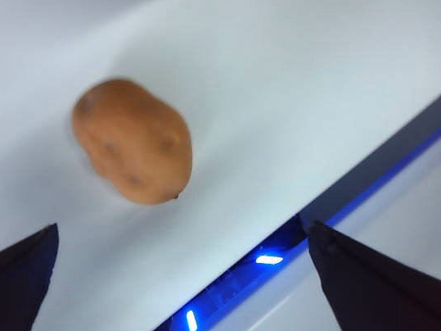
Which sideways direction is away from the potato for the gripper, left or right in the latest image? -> Right.
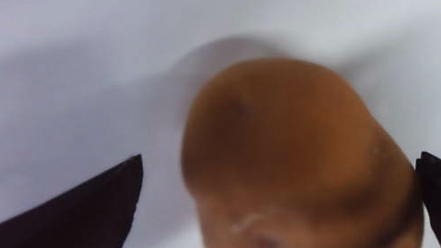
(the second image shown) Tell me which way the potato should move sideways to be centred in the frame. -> Left.
